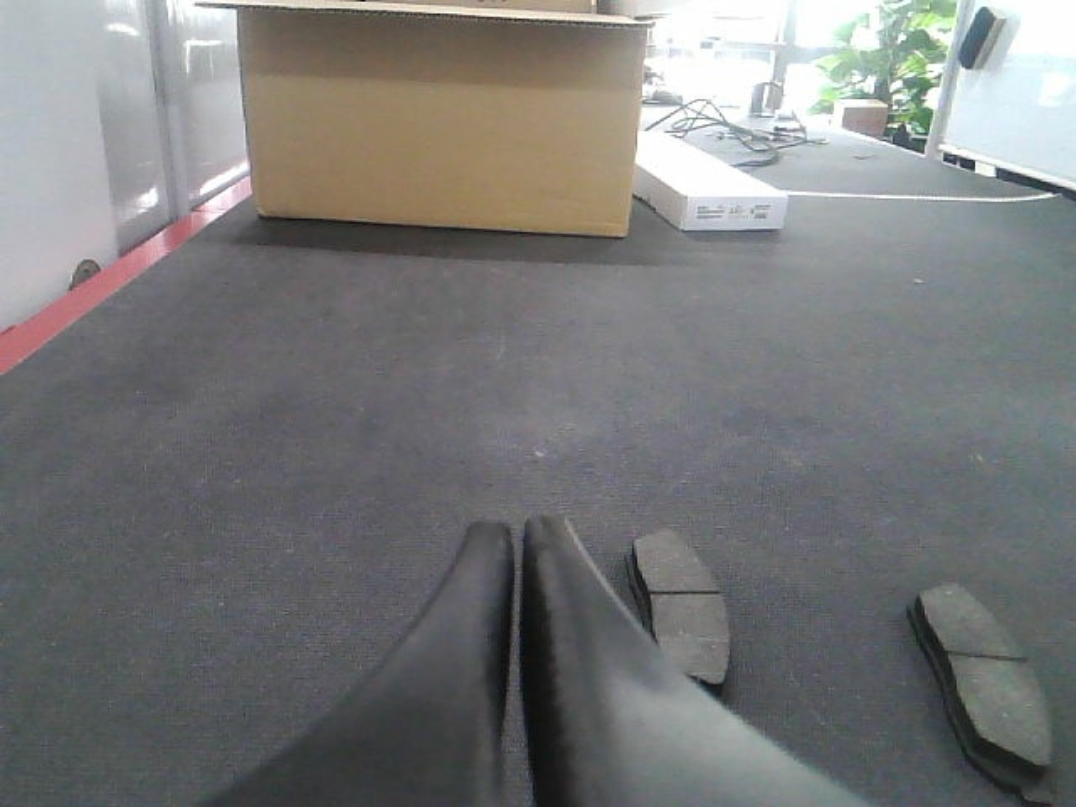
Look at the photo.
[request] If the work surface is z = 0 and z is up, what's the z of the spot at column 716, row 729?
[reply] 19.6 cm
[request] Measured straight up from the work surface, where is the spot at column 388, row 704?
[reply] 19.4 cm
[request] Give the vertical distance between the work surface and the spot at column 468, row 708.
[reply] 19.5 cm
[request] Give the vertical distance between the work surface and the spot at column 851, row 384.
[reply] 0.0 cm
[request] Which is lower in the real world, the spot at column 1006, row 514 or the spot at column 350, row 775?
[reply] the spot at column 1006, row 514
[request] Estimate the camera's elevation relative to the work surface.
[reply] 25.2 cm
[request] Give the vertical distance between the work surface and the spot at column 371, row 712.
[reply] 19.5 cm
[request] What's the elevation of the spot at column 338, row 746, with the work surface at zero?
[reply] 19.6 cm
